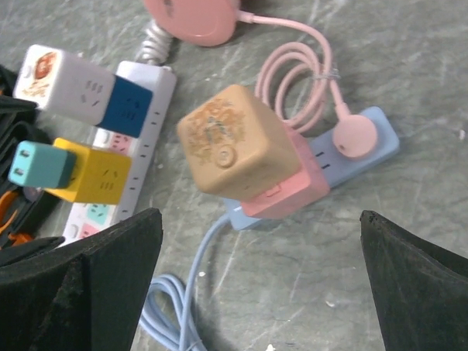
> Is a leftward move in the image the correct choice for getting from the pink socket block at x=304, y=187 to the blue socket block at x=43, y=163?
yes
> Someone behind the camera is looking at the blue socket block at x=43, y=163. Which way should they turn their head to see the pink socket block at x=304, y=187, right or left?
right
